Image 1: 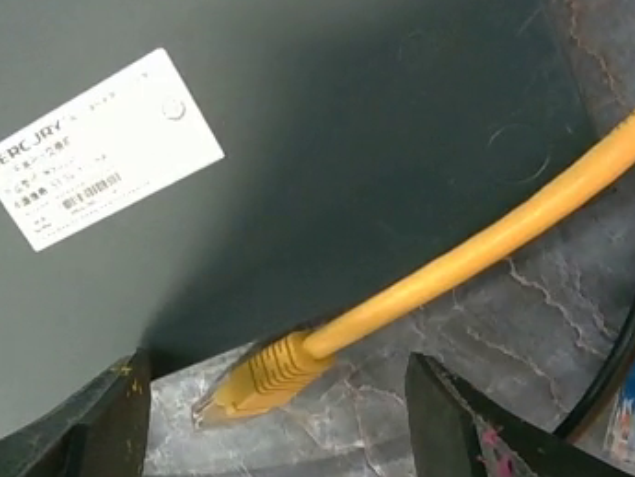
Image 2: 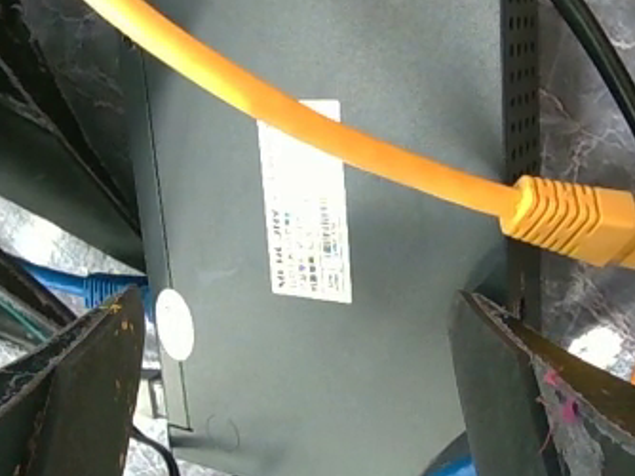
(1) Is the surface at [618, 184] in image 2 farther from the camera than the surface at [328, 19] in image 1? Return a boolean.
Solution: true
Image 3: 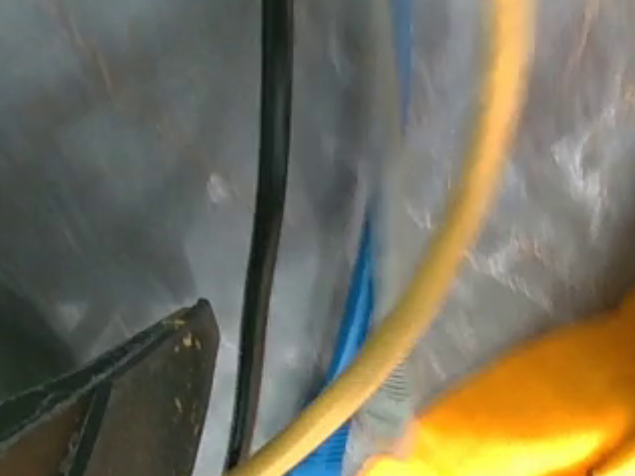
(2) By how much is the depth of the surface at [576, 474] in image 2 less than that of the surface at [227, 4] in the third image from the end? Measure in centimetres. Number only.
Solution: 3.2
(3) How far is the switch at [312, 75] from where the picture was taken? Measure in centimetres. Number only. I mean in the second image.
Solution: 15.7
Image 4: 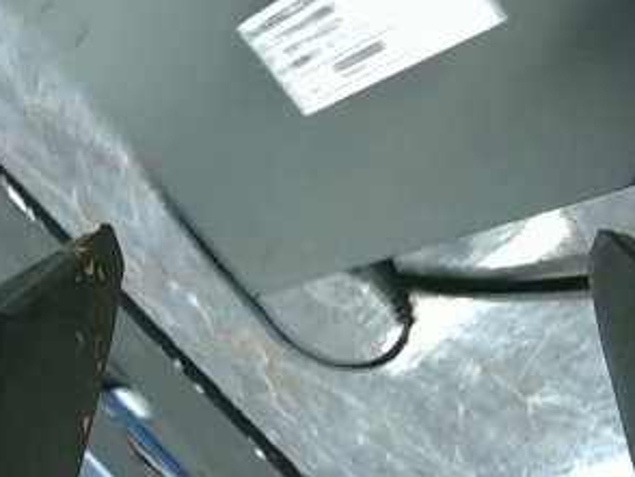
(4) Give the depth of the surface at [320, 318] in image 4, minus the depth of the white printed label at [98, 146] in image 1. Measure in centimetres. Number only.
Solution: 12.6
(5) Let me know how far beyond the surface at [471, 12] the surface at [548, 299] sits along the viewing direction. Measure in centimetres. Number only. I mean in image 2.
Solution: 3.4
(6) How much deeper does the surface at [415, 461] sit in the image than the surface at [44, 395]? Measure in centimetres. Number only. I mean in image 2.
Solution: 7.3
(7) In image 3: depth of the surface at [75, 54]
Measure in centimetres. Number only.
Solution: 13.2
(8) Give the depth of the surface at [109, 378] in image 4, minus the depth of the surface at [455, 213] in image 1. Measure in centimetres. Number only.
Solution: 23.7
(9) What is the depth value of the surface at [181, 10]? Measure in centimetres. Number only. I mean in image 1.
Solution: 12.1
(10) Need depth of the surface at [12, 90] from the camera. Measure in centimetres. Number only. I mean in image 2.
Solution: 19.0
